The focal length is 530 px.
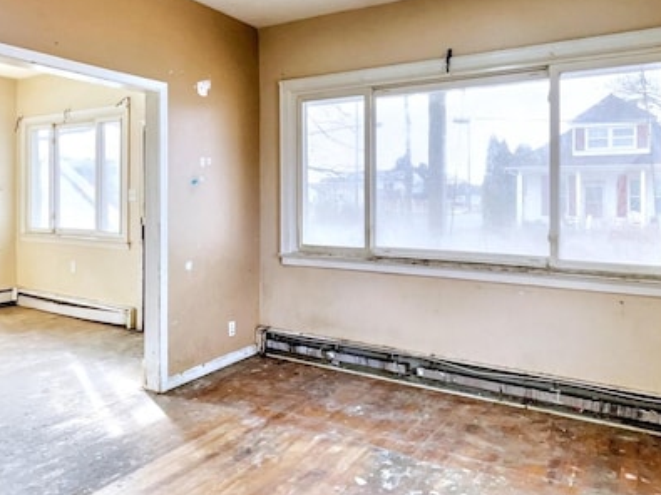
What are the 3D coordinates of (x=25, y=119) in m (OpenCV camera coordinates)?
(-3.63, -1.52, 5.99)

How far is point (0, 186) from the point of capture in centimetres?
603

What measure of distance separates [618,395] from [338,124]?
8.40ft

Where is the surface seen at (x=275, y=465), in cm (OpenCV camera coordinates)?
(-28, 106, 270)

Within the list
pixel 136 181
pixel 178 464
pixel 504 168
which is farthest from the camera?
pixel 136 181

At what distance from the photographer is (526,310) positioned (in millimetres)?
3538

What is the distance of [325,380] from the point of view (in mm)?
3960

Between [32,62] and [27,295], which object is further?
[27,295]

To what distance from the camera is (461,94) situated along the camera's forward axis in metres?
3.66

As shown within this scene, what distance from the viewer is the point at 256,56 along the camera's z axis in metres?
4.35

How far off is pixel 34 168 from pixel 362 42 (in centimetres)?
433

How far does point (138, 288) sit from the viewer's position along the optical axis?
5271 millimetres

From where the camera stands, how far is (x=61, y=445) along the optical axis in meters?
2.82

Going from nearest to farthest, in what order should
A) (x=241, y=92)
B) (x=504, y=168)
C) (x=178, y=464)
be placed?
(x=178, y=464) → (x=504, y=168) → (x=241, y=92)

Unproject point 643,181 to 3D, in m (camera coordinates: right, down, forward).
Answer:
(1.76, -0.39, 3.14)

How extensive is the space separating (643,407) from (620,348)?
12.8 inches

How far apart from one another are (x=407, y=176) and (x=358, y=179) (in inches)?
15.6

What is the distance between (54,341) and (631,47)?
4934 millimetres

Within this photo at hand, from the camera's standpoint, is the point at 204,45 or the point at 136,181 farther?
the point at 136,181

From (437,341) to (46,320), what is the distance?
4.11 m

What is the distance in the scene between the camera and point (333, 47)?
405cm

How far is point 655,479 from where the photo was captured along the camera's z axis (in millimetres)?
2688
